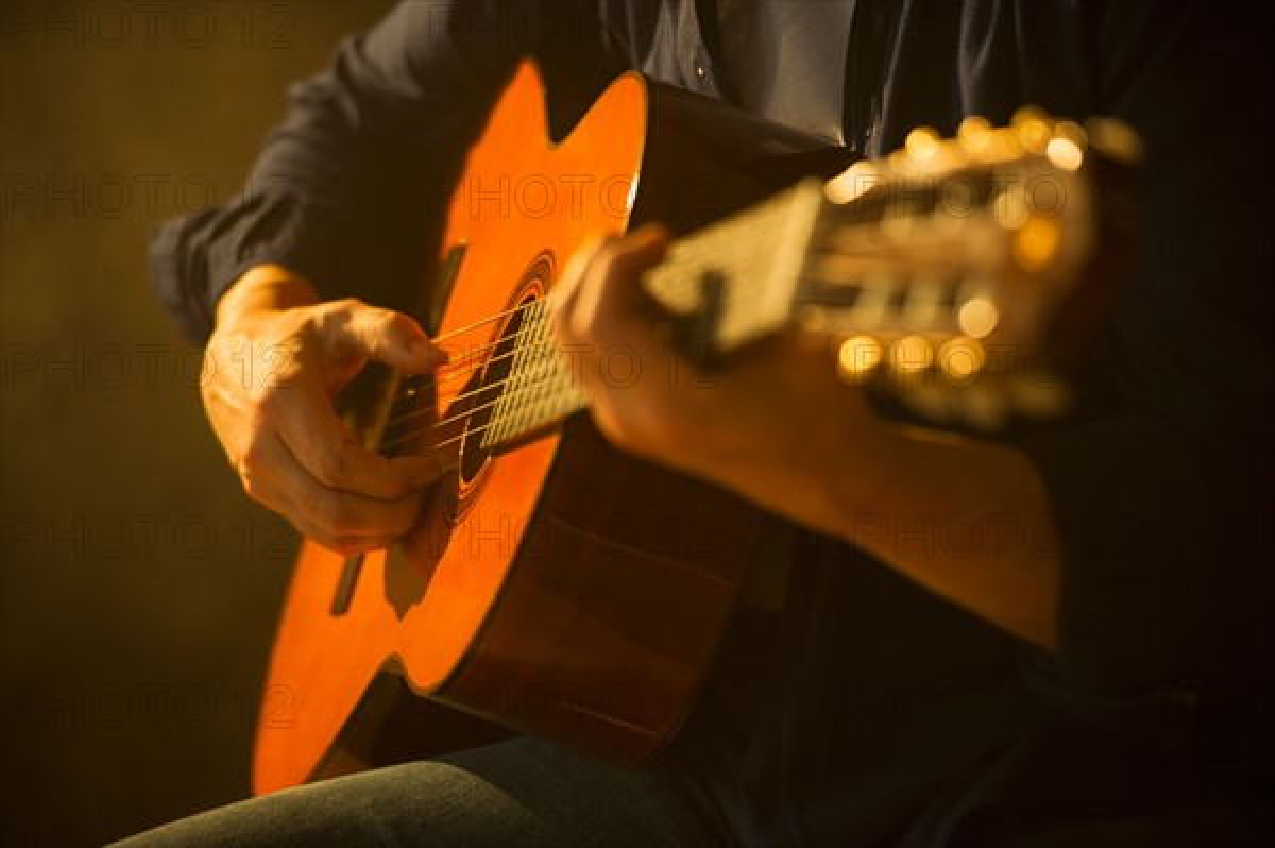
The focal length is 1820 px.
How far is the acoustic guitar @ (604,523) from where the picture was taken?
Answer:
I'd estimate 88.7 cm.
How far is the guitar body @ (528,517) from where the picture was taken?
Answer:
I'd estimate 87.5 cm.
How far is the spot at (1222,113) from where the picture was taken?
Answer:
I'd estimate 77.0 cm.
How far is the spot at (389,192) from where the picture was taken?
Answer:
I'd estimate 131.7 cm.
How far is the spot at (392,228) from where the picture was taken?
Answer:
I'd estimate 130.8 cm.
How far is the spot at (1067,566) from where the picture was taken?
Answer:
I'd estimate 77.3 cm.
